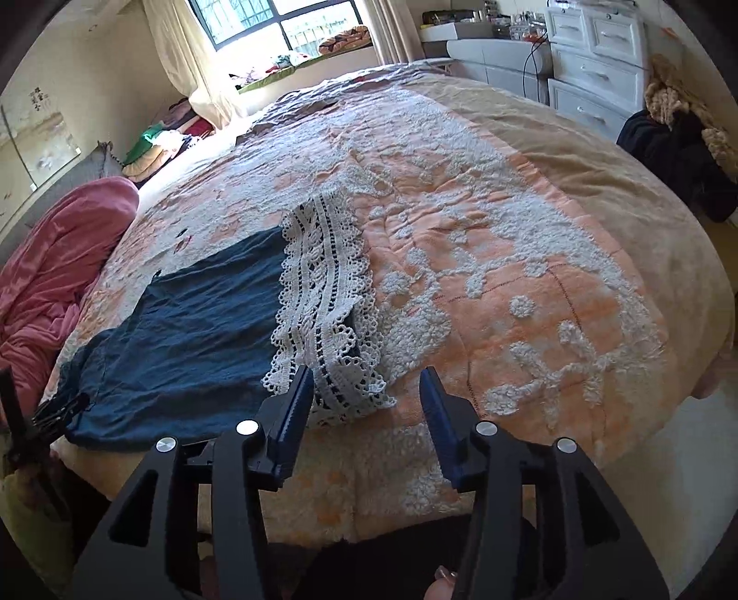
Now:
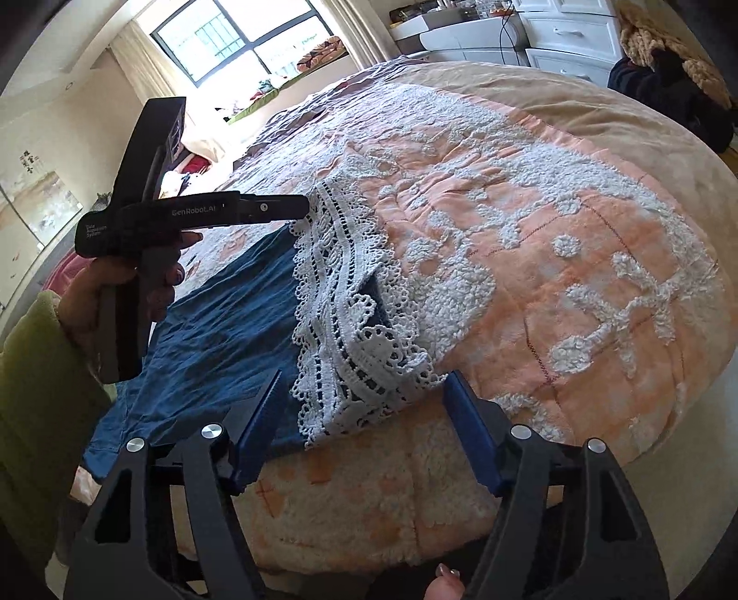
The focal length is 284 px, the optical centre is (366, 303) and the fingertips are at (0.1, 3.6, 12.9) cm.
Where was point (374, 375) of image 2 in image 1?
[344, 393]
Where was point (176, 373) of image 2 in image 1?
[159, 348]
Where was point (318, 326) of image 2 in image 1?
[297, 335]
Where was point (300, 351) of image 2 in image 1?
[276, 351]
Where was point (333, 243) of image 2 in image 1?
[320, 259]
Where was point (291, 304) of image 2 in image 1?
[274, 307]
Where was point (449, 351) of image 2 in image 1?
[401, 376]
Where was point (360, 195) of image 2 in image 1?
[353, 214]
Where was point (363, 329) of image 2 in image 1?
[344, 357]
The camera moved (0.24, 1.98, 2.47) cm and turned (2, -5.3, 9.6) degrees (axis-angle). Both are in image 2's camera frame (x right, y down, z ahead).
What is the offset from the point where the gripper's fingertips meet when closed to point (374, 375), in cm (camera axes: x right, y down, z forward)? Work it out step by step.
In image 1: (344, 393)
Lens distortion: too large to triangulate
Estimated depth ≈ 10.7 cm
Right of the camera = (x - centre x) * depth / focal length = (374 - 366) * 10.7 / 284 = 0.3 cm
Down from the camera = (y - centre y) * depth / focal length = (375 - 303) * 10.7 / 284 = 2.7 cm
Offset = (right, down, depth) - fingertips = (0.3, 2.7, 10.7) - (0.1, 3.6, 12.9) = (0.2, -0.9, -2.2) cm
Between the fingers? maybe
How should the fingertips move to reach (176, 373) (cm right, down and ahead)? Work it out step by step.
In image 1: (159, 348)
Lens distortion: too large to triangulate
Estimated depth ≈ 21.6 cm
Right of the camera ≈ -17.9 cm
Down from the camera ≈ 6.6 cm
Offset = (right, down, depth) - fingertips = (-17.9, 6.6, 21.6) - (0.1, 3.6, 12.9) = (-18.0, 3.0, 8.7) cm
Between the fingers? no
